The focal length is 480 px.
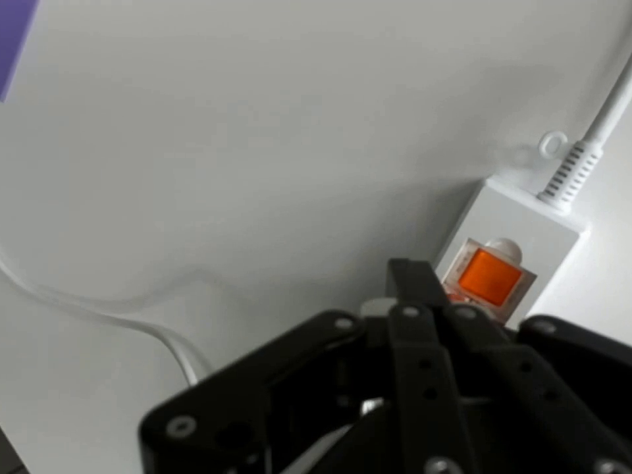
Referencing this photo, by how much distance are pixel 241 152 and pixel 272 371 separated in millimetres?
237

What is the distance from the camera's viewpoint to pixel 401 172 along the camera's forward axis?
269 mm

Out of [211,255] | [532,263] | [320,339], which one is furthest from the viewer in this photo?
[211,255]

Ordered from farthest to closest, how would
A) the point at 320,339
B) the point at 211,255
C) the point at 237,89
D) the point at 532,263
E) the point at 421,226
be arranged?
the point at 211,255 > the point at 237,89 > the point at 421,226 > the point at 532,263 > the point at 320,339

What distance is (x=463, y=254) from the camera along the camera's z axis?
0.23 meters

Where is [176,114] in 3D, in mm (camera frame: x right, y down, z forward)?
(-99, -86, 343)

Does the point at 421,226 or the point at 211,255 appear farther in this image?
the point at 211,255

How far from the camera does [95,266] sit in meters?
0.41

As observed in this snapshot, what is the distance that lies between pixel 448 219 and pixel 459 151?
3.6 centimetres

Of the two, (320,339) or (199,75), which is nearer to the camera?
(320,339)

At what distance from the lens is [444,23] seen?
0.811ft

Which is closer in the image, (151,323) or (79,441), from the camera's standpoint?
(151,323)

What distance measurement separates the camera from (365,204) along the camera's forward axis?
0.28 m

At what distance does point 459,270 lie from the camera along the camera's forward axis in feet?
0.76

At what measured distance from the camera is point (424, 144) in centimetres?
26.1

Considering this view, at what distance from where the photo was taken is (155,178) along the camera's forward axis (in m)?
0.36

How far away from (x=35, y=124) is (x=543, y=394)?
0.46m

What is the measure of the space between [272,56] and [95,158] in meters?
0.18

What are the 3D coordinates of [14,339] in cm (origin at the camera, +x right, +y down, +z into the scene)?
(-30.0, 10.2, 48.6)

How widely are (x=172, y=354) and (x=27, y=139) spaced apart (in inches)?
9.23

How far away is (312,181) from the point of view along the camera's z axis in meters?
0.30

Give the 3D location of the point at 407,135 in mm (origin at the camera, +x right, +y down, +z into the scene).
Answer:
(50, -56, 264)

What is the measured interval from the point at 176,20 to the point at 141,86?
55mm
